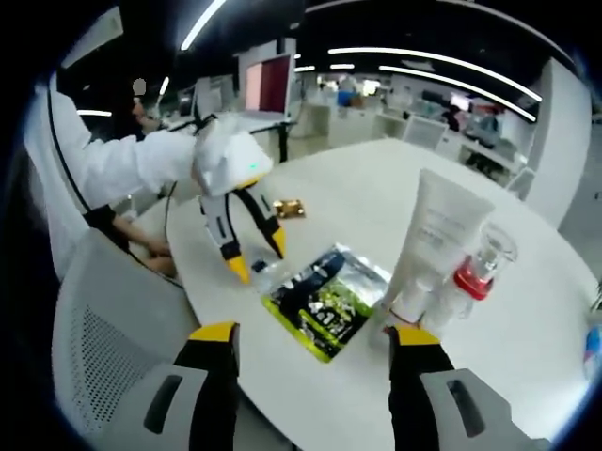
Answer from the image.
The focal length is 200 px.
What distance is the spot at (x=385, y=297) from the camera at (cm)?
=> That's 20.4 centimetres.
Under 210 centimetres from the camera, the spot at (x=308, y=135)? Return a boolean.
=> false
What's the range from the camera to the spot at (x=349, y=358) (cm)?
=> 19.2 centimetres, roughly.
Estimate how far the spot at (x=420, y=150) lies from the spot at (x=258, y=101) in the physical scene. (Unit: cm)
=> My estimate is 81.3 centimetres.
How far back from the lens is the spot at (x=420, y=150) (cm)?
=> It's 85.9 centimetres away.
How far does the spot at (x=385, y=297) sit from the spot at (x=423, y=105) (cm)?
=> Straight line: 466.8 centimetres.
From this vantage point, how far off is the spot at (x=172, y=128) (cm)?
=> 91.8 centimetres from the camera.
